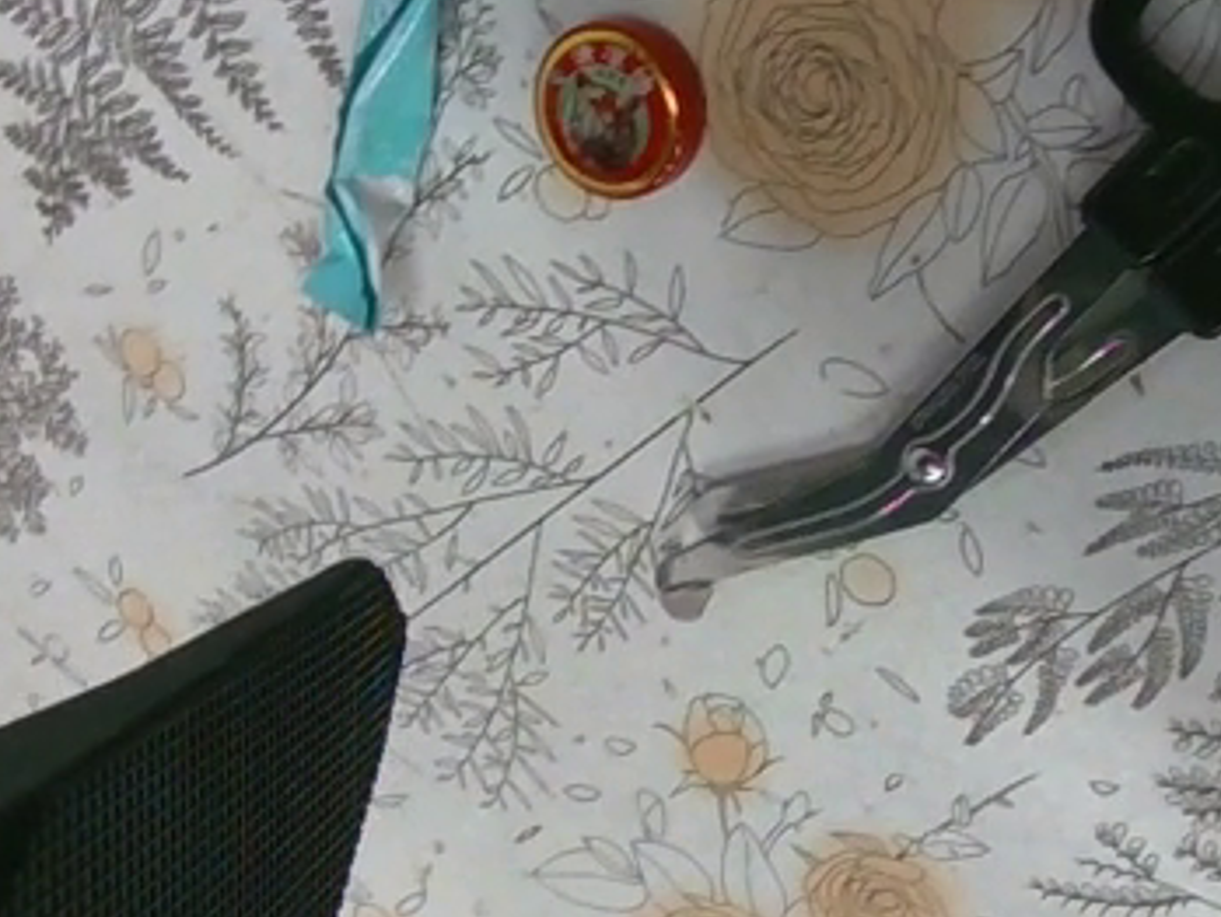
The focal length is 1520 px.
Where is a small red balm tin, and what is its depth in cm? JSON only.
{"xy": [613, 75], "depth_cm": 21.6}
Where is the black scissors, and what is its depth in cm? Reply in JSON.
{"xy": [1212, 232], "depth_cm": 19.3}
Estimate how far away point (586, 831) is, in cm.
28.5
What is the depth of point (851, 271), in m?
0.221
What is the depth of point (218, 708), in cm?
10.7
